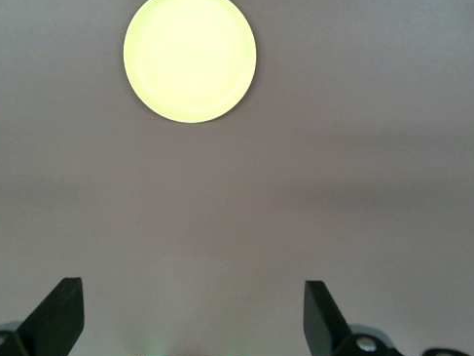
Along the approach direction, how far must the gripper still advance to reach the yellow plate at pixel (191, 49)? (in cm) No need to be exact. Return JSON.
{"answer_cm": 40}
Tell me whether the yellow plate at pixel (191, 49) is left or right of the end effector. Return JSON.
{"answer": "left"}
